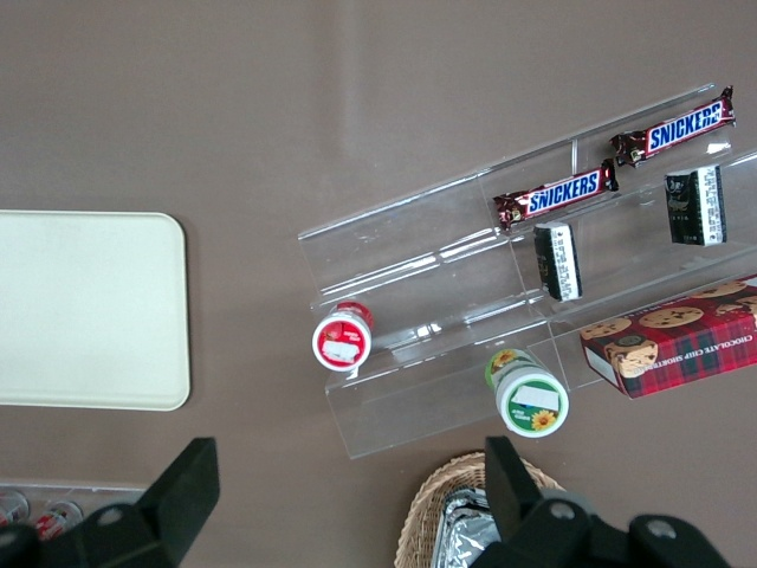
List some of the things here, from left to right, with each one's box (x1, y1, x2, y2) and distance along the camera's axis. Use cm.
- clear plastic organizer: [299, 84, 757, 457]; 56.8 cm
- white red-lidded container: [312, 301, 374, 372]; 42.2 cm
- wicker basket: [394, 452, 563, 568]; 58.0 cm
- silver foil pouch: [431, 488, 500, 568]; 52.3 cm
- white green-lidded container: [485, 349, 569, 438]; 34.9 cm
- candy bar: [494, 160, 619, 230]; 48.5 cm
- black small box: [533, 221, 582, 302]; 43.0 cm

